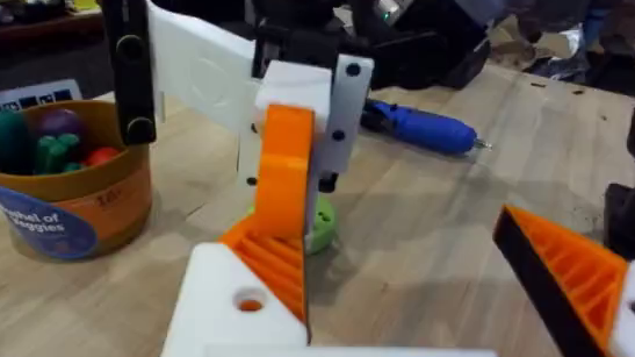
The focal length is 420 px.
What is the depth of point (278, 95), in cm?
18.2
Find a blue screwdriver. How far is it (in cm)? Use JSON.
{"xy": [431, 130], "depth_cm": 56.4}
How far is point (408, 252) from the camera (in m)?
0.418
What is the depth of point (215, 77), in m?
0.269
